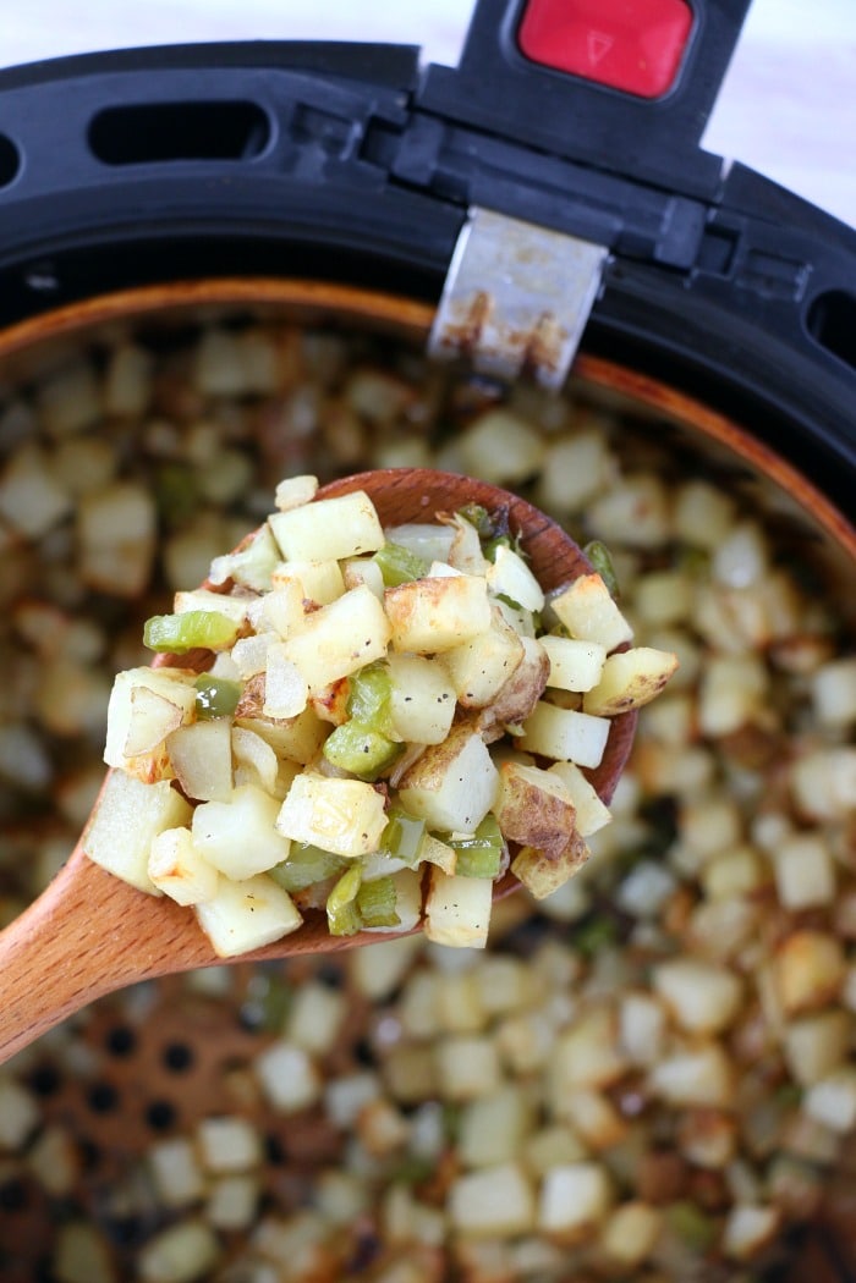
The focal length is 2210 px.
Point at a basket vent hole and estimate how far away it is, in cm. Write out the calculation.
Position in the image: (179, 132)
Edges: (88, 136), (269, 128)
Apparent span = √((269 − 88)² + (136 − 128)²) = 181 px
Physical span ≈ 2.8 cm
Depth = focal length × physical span ÷ apparent span = 2210 × 2.8 ÷ 181 = 34.2 cm
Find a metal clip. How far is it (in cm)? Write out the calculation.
Position in the image: (516, 298)
Edges: (471, 362), (565, 232)
Apparent span = √((565 − 471)² + (362 − 232)²) = 160 px
Physical span ≈ 2.4 cm
Depth = focal length × physical span ÷ apparent span = 2210 × 2.4 ÷ 160 = 33.1 cm
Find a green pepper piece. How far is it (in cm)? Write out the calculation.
Position in the image: (188, 632)
Edges: (143, 634), (237, 629)
Apparent span = √((237 − 143)² + (634 − 629)²) = 94 px
Physical span ≈ 1.3 cm
Depth = focal length × physical span ÷ apparent span = 2210 × 1.3 ÷ 94 = 30.6 cm
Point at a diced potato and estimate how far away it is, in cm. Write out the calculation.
Position in the image: (131, 825)
Edges: (109, 871), (159, 780)
Apparent span = √((159 − 109)² + (871 − 780)²) = 104 px
Physical span ≈ 1.5 cm
Depth = focal length × physical span ÷ apparent span = 2210 × 1.5 ÷ 104 = 31.9 cm
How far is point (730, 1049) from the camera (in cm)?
42.6
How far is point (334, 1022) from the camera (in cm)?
43.6
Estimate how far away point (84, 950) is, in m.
0.33
